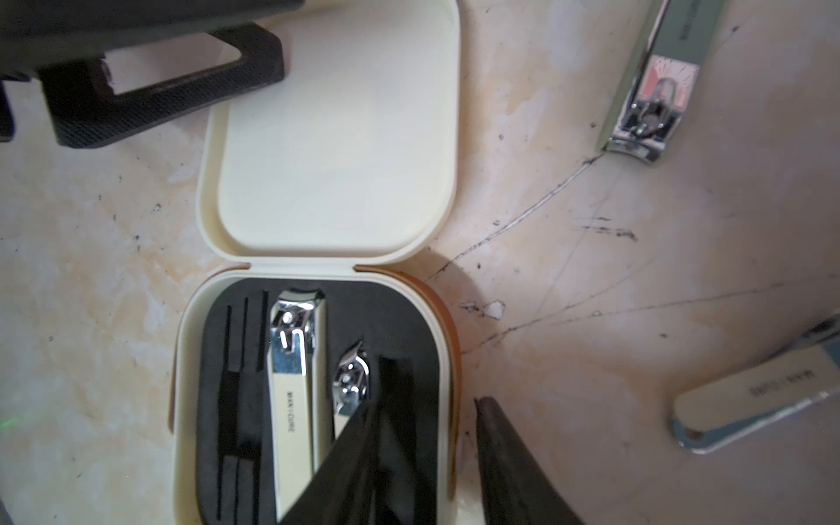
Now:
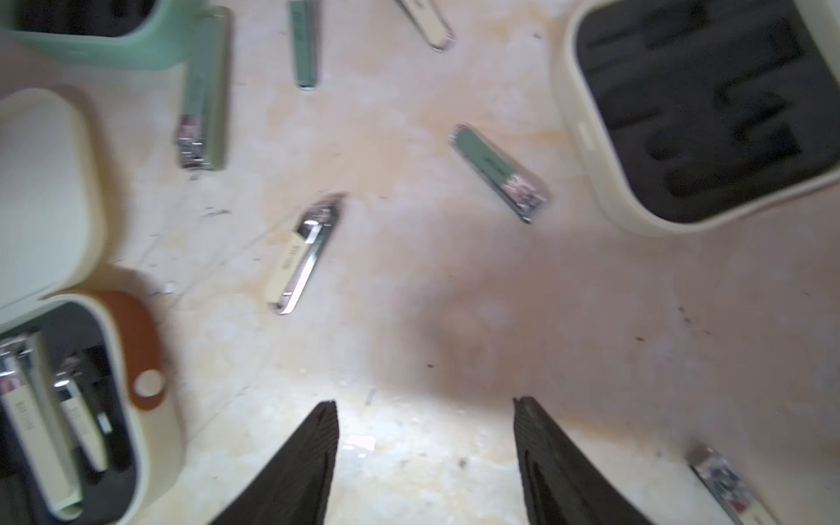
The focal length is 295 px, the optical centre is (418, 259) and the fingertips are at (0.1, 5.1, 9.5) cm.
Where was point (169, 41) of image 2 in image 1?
out of view
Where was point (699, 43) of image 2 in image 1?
out of view
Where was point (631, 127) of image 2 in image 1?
out of view
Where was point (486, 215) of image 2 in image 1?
out of view
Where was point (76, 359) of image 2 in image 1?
[365, 365]
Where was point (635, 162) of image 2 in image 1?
out of view
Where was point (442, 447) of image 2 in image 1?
out of view
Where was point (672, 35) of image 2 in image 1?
out of view
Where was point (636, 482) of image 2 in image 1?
out of view
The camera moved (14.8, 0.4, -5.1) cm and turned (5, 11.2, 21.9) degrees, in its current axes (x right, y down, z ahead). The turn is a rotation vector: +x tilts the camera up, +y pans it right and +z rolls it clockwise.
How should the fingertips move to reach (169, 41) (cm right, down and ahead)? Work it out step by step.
In image 1: out of view, so can't triangulate
Depth by eye: about 15.6 cm
Right of the camera: about -13.3 cm
Down from the camera: about -10.8 cm
Offset = (right, down, depth) - fingertips = (-13.3, -10.8, 15.6) - (0.1, 5.1, 9.5) = (-13.4, -15.9, 6.1) cm
Is that point where the fingertips would close? no
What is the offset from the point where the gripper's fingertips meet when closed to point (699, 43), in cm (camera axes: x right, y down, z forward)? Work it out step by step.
In image 1: out of view, so can't triangulate
Depth by eye: about 13.2 cm
Right of the camera: about 12.7 cm
Down from the camera: about -9.1 cm
Offset = (right, down, depth) - fingertips = (12.7, -9.1, 13.2) - (0.1, 5.1, 9.5) = (12.6, -14.2, 3.7) cm
Is that point where the fingertips would close? no
